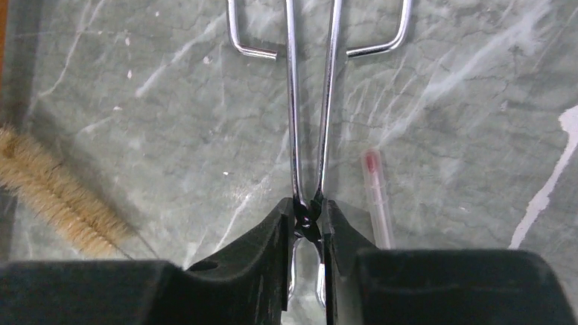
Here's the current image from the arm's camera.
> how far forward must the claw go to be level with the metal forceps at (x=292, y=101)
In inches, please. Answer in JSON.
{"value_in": 1.2}
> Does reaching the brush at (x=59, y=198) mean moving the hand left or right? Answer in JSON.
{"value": "left"}
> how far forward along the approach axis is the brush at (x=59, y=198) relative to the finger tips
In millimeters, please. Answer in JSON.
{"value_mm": 18}
